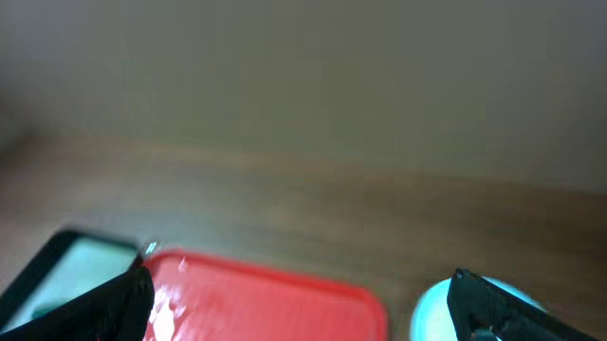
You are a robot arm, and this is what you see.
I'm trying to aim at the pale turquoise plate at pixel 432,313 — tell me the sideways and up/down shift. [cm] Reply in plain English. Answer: The gripper is lined up with the pale turquoise plate at pixel 432,313 once it moves 18.2 cm to the right and 29.0 cm down.
